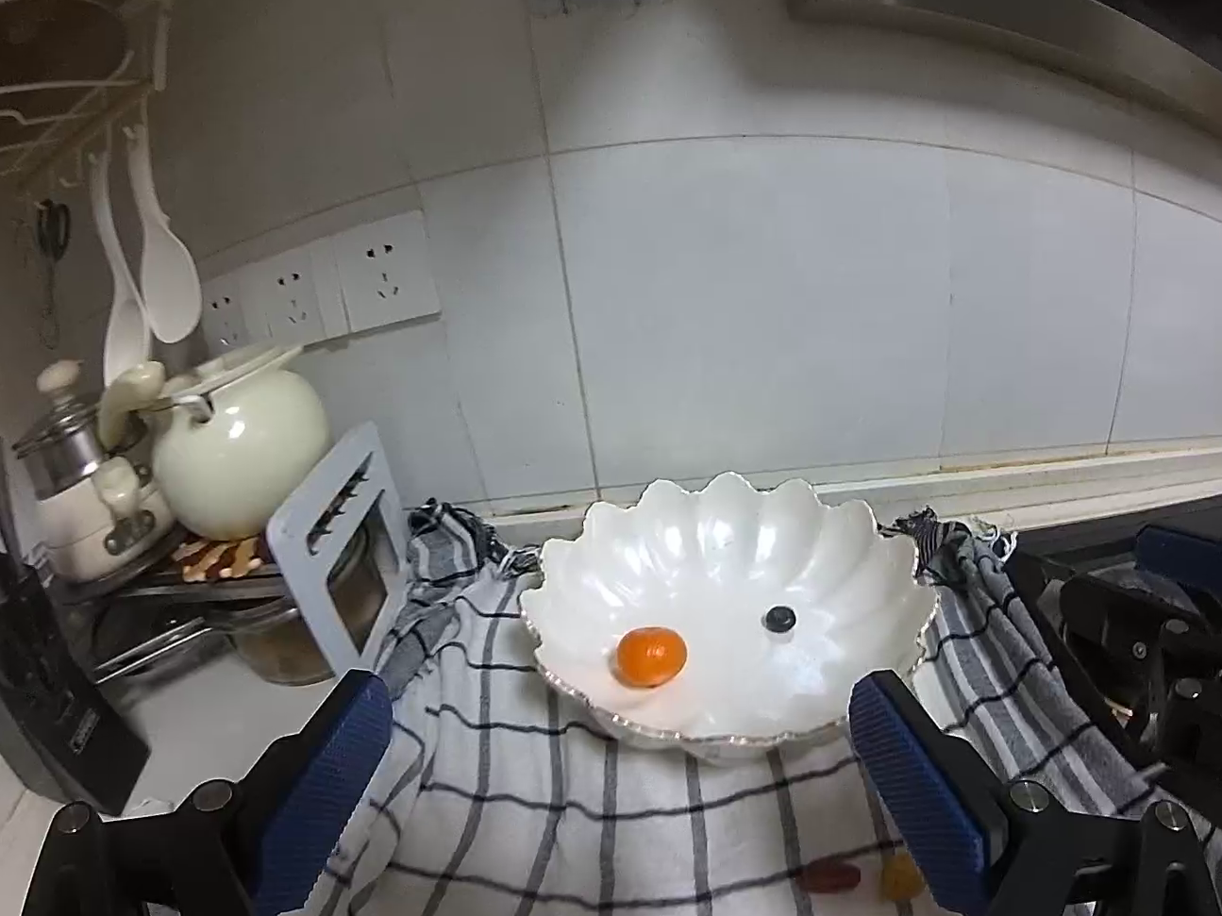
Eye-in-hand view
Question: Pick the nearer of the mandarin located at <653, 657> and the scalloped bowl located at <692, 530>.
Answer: the mandarin

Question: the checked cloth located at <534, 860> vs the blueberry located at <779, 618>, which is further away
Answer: the blueberry

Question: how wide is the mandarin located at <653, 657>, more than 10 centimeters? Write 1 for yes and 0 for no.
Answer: 0

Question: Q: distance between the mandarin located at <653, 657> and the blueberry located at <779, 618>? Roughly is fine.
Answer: 11 centimeters

